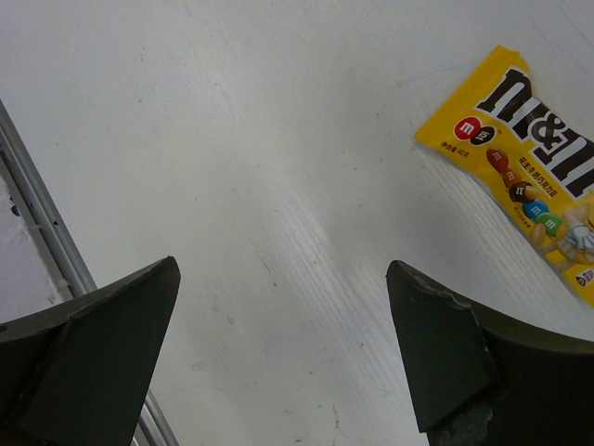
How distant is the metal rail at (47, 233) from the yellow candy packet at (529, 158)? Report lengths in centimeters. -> 39.3 cm or so.
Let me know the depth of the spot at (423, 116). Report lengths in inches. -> Approximately 8.6 in.
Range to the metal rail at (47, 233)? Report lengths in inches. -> I'd estimate 13.5 in.
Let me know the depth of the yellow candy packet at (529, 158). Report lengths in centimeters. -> 18.0 cm or so.
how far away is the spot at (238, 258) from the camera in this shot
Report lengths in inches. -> About 10.6 in.
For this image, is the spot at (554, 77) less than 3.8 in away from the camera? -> No.
